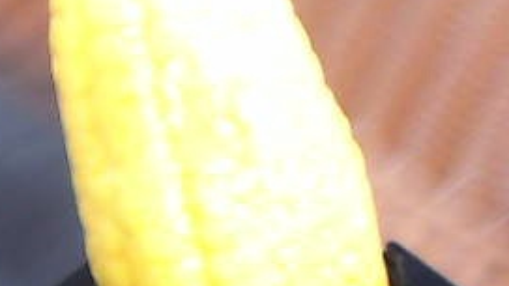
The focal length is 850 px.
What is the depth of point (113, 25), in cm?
9.6
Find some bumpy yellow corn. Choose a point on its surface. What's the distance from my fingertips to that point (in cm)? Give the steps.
Where the fingertips would meet: pixel (254, 272), depth ~ 13.3 cm
Bumpy yellow corn: pixel (214, 232), depth ~ 9.5 cm
Ahead = object depth - fingertip depth = 9.5 - 13.3 = -3.8 cm
Right of the fingertips ~ -0.5 cm
Down from the fingertips ~ -1.2 cm
Total distance = sqrt(ahead**2 + right**2 + down**2) = sqrt((-3.8)**2 + (-0.5)**2 + (-1.2)**2) = 4.0 cm
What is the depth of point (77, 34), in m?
0.10
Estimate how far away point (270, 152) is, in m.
0.10
